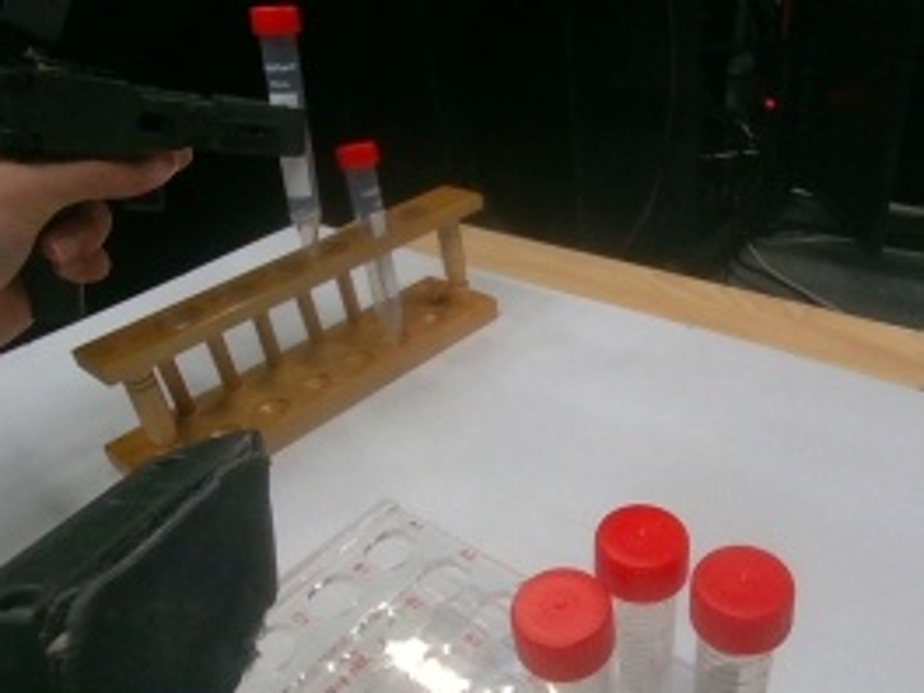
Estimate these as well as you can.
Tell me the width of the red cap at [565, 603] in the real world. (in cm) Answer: 1.9 cm.
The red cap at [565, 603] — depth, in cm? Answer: 15.2 cm.
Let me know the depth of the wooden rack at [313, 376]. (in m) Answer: 0.448 m.
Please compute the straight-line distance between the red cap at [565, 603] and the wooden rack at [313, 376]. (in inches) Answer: 13.2 in.
